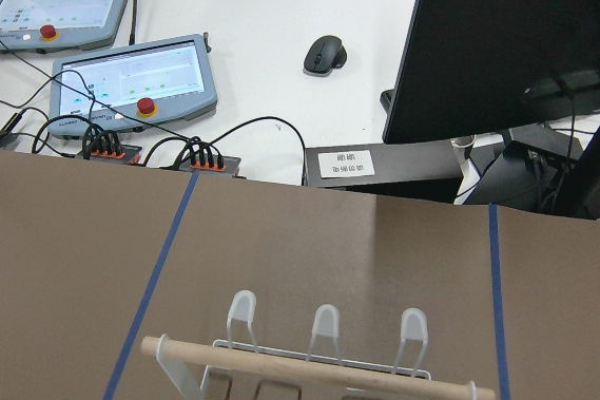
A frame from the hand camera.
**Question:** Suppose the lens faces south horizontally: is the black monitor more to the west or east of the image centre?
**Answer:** west

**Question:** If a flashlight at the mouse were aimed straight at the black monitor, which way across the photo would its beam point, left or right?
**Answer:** right

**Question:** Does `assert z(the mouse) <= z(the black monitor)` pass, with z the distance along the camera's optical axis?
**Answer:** no

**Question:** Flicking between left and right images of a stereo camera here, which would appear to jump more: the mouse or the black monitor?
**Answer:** the black monitor

